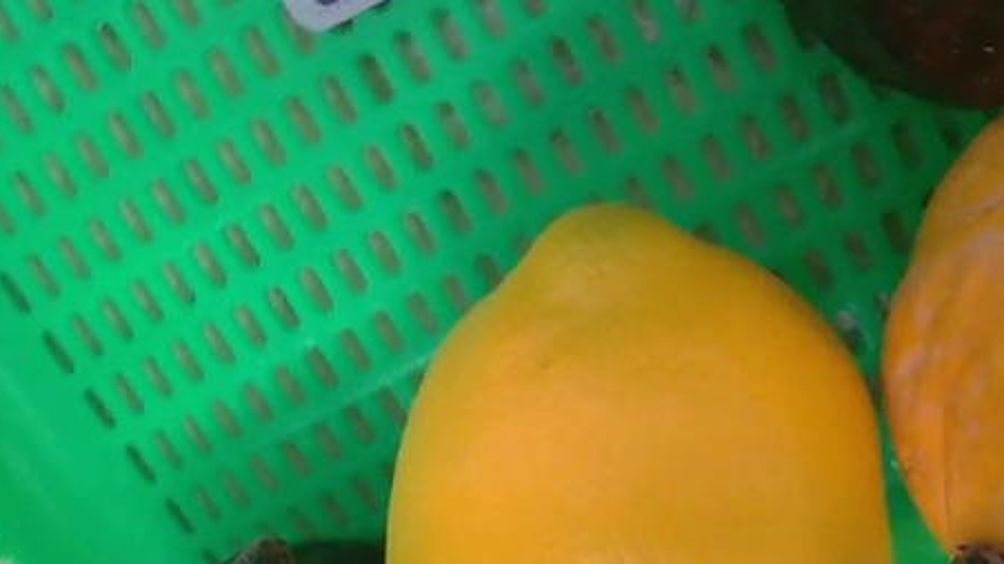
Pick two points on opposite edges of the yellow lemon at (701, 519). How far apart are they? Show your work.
Physical span ≈ 6.0 cm
Edge pixels: (389, 519), (887, 519)
Apparent span = 887 - 389 = 498 px
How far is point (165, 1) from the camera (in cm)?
13.0
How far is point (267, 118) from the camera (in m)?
0.14
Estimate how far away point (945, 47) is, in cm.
9.3
